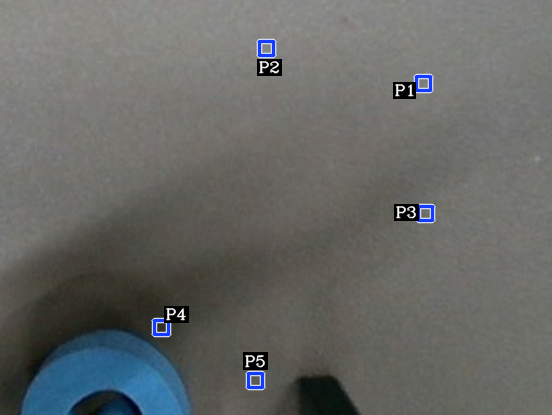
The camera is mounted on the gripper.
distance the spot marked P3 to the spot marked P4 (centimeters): 5.4
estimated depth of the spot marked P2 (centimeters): 13.6
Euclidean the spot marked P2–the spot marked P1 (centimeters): 2.9
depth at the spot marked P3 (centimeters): 14.5
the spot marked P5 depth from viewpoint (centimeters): 15.3
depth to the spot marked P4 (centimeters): 14.9
